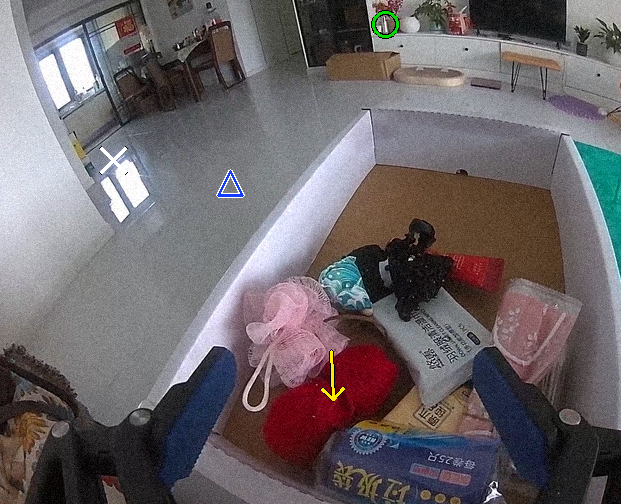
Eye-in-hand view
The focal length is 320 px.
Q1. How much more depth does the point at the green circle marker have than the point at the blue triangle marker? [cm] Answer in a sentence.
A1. The depth gap between the point at the blue triangle marker and the farther point at the green circle marker is 61.1 centimeters.

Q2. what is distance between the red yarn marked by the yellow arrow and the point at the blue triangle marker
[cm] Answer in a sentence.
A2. The actual distance between the red yarn marked by the yellow arrow and the point at the blue triangle marker is close to 164.4 centimeters.

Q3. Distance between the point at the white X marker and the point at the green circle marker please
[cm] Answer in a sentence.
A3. The real-world distance between the point at the white X marker and the point at the green circle marker is approximately 297.9 centimeters.

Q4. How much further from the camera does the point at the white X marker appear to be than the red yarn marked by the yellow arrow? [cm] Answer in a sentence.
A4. With the red yarn marked by the yellow arrow set to zero depth, the point at the white X marker sits at 259.4 centimeters.

